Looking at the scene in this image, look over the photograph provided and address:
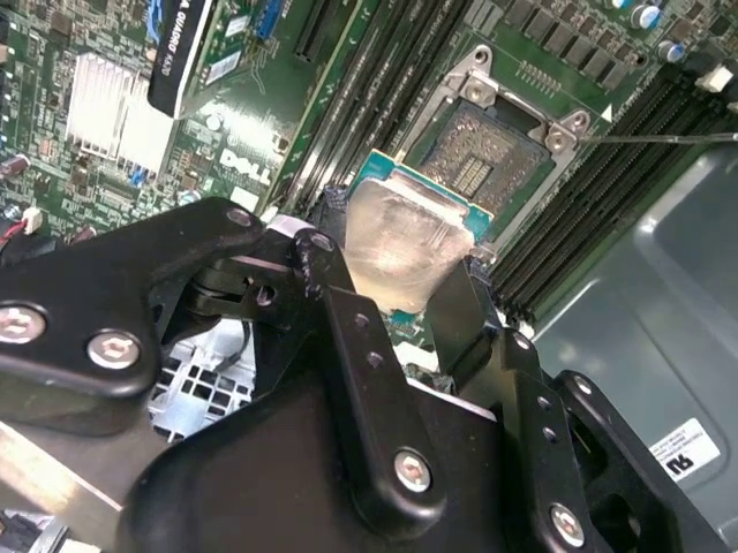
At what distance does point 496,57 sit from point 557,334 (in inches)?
6.06

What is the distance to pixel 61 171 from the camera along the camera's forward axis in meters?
0.230

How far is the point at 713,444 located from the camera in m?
0.163

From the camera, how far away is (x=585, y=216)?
0.235 m

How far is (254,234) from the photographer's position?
0.338 feet

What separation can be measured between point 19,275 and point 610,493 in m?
0.112

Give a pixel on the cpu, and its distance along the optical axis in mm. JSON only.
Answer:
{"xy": [406, 241], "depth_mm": 144}

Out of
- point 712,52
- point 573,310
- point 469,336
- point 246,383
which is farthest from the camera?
point 246,383

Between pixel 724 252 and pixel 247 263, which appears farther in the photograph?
pixel 724 252

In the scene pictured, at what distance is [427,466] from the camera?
0.210 feet

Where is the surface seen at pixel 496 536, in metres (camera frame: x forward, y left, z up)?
(0.067, -0.019, -0.039)

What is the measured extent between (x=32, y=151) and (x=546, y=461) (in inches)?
10.31

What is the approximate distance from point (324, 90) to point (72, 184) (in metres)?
0.147

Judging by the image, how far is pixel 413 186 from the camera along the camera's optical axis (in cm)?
13.7

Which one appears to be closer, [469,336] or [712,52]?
[469,336]

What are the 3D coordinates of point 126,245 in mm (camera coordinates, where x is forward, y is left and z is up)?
(78, 41, 5)

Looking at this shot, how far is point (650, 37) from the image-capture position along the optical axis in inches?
7.48

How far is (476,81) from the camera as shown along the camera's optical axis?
7.78 inches
